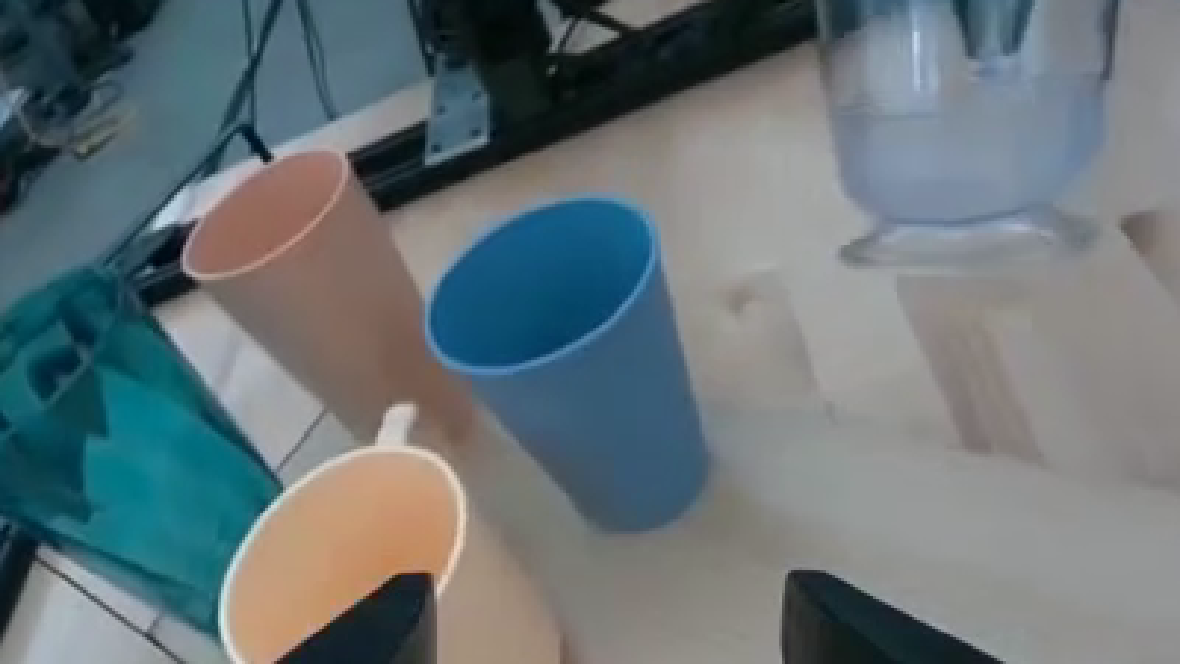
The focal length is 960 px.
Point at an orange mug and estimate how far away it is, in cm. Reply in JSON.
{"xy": [497, 653], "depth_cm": 28.5}
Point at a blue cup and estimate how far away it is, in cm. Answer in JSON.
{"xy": [579, 358], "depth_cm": 27.9}
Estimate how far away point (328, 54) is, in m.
3.345
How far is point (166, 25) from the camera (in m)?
4.469
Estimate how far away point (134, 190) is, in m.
3.299
